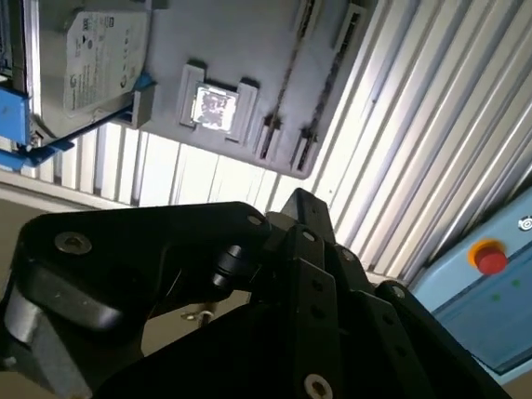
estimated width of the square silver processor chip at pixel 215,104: 35 millimeters
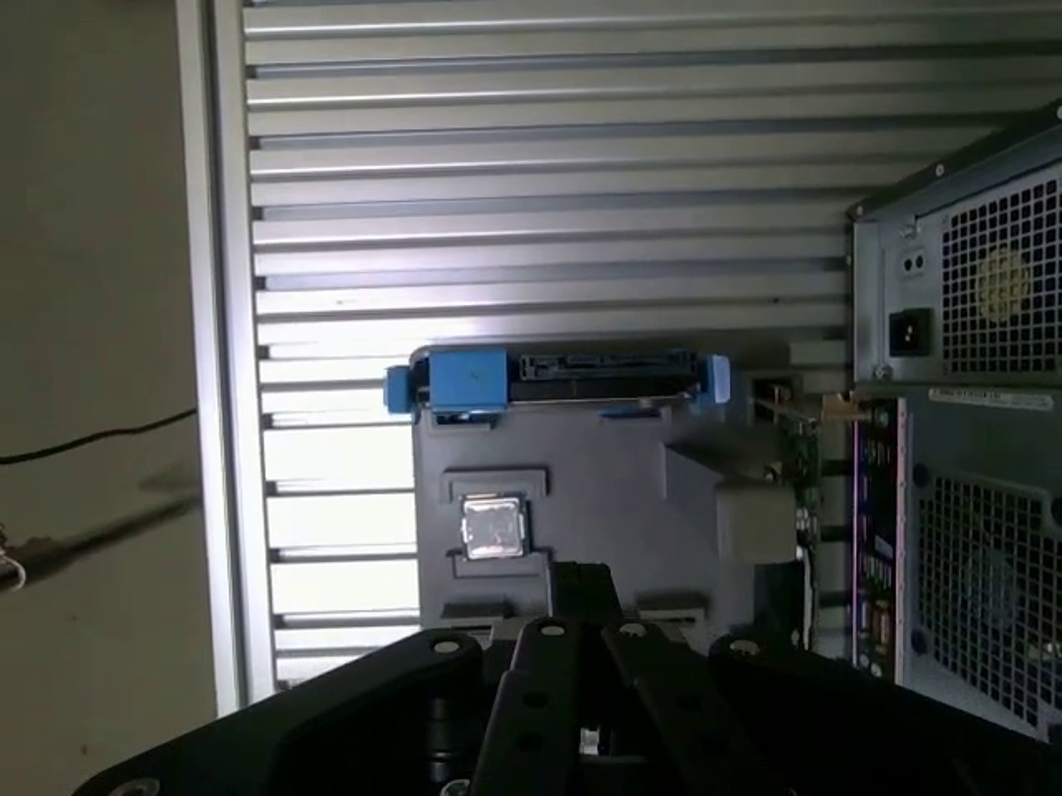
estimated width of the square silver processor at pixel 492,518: 35 millimeters
